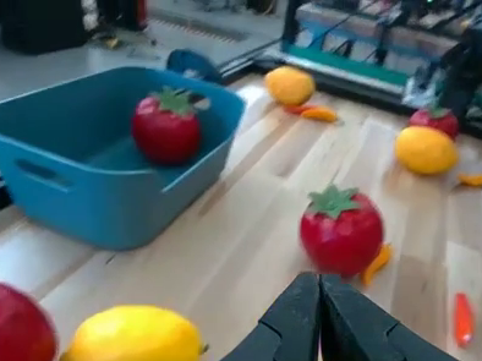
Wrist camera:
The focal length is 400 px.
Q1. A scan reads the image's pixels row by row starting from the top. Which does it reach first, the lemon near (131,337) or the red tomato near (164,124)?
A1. The red tomato

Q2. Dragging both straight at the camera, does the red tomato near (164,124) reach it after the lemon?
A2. Yes

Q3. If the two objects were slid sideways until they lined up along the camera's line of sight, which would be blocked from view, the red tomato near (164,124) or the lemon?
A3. The red tomato

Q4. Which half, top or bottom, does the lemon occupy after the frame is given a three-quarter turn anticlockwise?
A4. Top

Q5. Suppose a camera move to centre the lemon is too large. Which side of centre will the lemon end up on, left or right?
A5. Right

